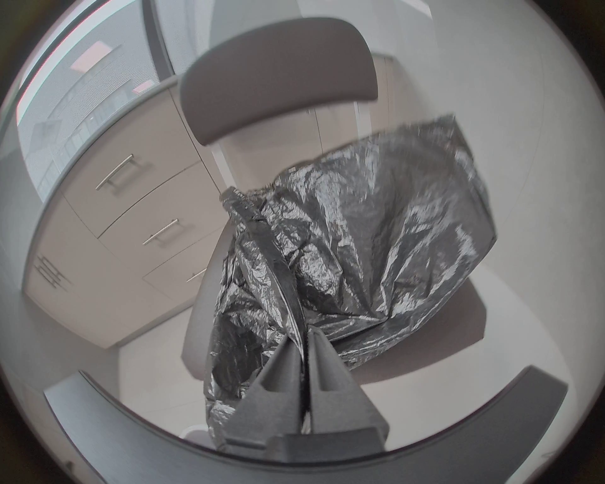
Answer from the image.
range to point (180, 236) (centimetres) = 46.2
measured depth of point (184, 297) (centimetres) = 60.5
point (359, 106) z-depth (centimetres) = 26.9
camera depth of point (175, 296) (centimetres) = 58.0
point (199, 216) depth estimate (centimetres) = 46.1
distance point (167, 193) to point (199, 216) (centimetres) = 12.0
